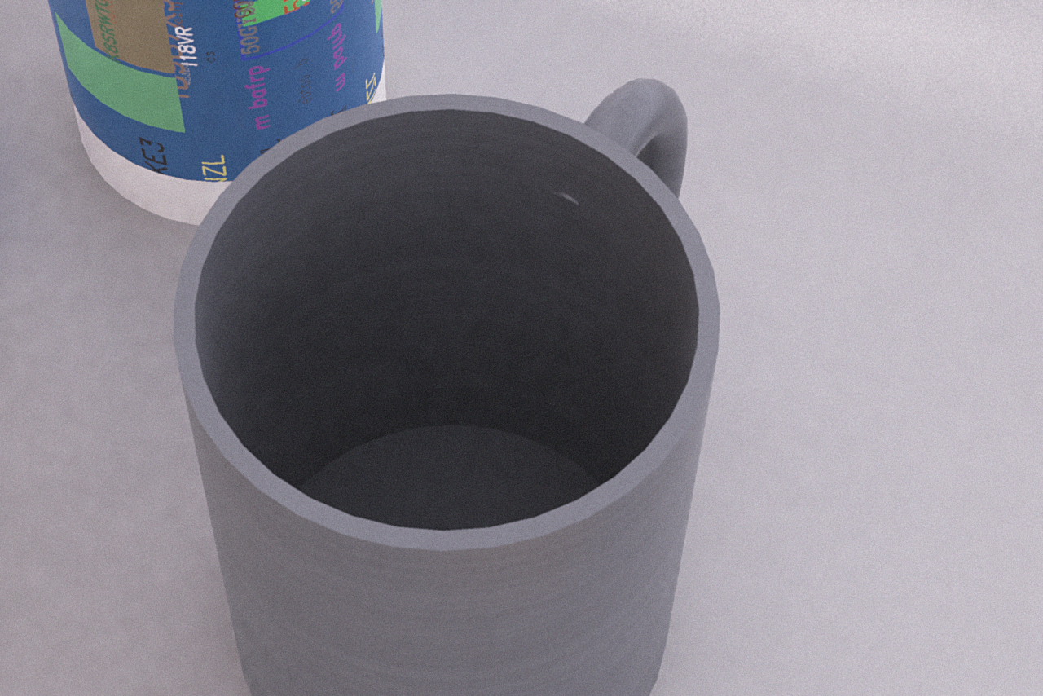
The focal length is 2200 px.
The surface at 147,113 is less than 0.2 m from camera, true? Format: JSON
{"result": false}
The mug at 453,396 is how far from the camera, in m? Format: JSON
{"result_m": 0.402}
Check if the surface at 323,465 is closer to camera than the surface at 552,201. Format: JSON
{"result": false}
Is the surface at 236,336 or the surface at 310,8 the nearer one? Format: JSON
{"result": "surface at 236,336"}
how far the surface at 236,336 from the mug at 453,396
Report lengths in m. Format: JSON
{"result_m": 0.068}
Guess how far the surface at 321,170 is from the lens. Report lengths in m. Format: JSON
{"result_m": 0.335}
